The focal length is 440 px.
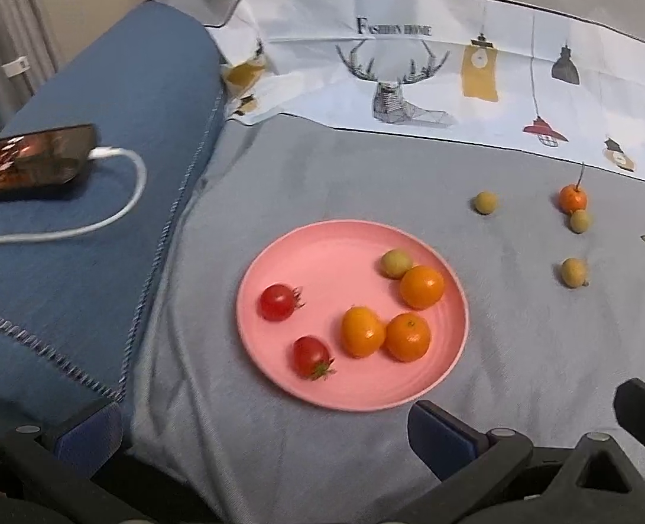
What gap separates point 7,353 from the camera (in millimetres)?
201

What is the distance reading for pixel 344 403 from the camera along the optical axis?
325 millimetres

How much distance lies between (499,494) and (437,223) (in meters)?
0.422

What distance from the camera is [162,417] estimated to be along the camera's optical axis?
0.984ft

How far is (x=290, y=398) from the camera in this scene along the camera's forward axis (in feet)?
1.077

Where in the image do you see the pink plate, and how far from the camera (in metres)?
[449, 343], 0.357 metres

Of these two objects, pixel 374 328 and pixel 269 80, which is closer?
pixel 374 328

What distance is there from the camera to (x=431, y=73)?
2.150ft

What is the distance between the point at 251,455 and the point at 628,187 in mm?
621

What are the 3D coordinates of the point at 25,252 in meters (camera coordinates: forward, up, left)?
(0.238, 0.009, 0.191)

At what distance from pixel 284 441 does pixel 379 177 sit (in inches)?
13.17

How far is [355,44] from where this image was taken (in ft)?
2.163

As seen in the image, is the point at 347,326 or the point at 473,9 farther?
the point at 473,9

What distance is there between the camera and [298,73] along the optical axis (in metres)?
0.673

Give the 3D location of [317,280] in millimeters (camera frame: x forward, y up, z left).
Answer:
(405, -17, 5)

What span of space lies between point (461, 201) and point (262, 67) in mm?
375

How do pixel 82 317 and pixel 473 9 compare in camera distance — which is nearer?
pixel 82 317

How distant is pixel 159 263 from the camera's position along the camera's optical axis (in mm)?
387
